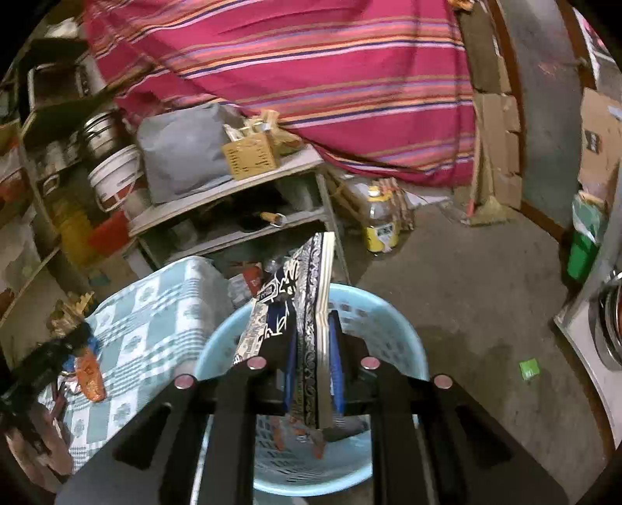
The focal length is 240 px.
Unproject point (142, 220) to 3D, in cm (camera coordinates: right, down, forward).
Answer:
(-71.4, -14.3, 81.7)

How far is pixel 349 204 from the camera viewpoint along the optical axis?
1101mm

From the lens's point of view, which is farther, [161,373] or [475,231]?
[475,231]

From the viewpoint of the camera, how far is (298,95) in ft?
2.774

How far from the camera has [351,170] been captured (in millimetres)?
1105

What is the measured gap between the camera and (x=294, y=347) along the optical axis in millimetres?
89

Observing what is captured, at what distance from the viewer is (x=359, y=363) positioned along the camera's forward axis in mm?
77

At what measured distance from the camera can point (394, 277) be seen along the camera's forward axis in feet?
3.208

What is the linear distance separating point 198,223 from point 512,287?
1.337m

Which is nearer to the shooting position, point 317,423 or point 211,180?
point 317,423

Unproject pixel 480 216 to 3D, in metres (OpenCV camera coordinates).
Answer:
(0.929, -0.213, 1.071)

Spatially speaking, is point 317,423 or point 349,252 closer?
point 317,423

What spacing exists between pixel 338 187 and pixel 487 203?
34.48 inches

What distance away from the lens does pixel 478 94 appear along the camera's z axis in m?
0.885

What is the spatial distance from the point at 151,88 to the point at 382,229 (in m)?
1.274

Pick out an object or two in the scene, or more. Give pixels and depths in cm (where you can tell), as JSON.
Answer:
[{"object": "green scrap", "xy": [530, 369]}, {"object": "flat black-and-white patterned wrapper", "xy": [296, 311]}, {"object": "yellow-lidded jar", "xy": [383, 225], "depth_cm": 100.3}, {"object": "light blue basket", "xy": [389, 330], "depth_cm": 25.2}]

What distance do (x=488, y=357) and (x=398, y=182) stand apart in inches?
38.36

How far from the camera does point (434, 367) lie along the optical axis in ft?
2.024
